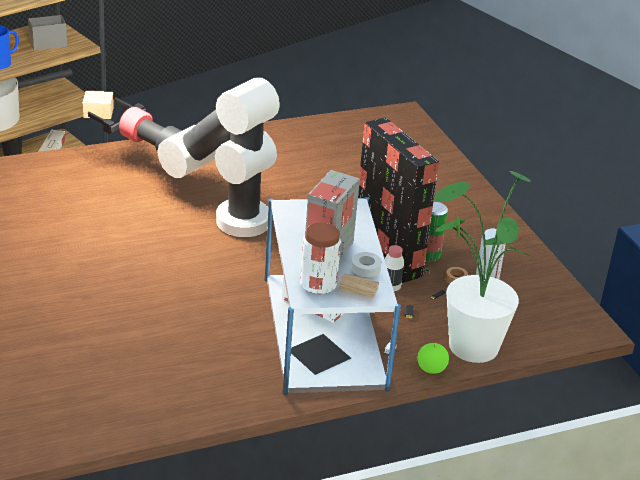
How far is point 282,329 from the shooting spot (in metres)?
2.694

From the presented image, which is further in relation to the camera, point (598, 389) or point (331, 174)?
point (598, 389)

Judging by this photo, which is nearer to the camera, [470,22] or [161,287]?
[161,287]

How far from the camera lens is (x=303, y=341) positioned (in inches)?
104.95

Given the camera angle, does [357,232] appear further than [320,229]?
Yes

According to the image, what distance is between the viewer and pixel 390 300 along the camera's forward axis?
2.473m

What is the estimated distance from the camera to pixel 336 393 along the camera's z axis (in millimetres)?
2560

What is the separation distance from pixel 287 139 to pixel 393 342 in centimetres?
100.6

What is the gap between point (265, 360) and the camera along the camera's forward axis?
8.626 ft

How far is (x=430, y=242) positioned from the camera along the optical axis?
9.587 feet

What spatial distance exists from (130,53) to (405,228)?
279.8 cm

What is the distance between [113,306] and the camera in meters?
2.742

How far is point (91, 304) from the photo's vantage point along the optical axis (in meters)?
2.743

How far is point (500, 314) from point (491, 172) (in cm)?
257.6

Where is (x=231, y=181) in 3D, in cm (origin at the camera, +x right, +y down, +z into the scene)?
(-20.0, -13.2, 291.7)

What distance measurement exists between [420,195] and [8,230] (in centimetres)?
94.8

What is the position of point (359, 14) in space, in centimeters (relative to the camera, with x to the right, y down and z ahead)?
(18.8, -107.3, 614.2)
